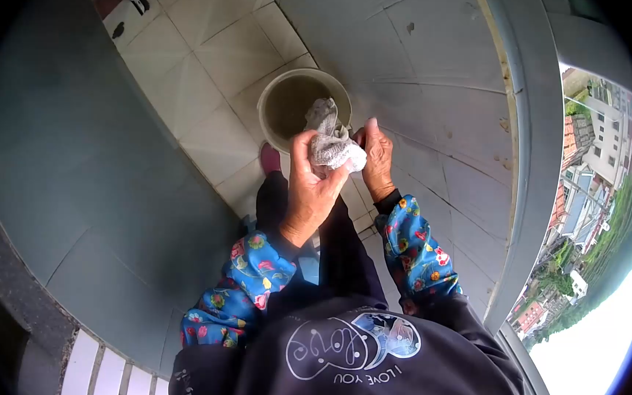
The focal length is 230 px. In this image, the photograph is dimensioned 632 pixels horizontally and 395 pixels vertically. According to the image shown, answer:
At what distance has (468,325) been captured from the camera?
20.4 centimetres

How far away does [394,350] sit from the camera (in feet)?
0.620

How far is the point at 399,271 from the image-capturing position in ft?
1.185

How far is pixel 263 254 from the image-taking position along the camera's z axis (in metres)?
0.274

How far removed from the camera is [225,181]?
1015mm

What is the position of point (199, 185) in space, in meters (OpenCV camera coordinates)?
(-0.495, -0.053, 0.877)

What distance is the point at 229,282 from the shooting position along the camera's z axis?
28.4cm

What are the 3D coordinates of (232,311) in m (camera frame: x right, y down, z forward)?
(-0.113, 0.155, 0.267)

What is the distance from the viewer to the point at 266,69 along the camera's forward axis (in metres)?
0.810

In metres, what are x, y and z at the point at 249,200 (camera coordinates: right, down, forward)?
(-0.323, 0.015, 1.070)

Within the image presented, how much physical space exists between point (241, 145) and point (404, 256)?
84.5cm

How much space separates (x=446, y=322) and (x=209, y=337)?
0.986ft

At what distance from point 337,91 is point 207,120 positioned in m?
0.573

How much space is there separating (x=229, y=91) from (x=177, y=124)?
0.275 m

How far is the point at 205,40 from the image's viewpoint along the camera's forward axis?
2.243 ft

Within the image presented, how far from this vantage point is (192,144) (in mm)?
890

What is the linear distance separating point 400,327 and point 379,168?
0.813ft
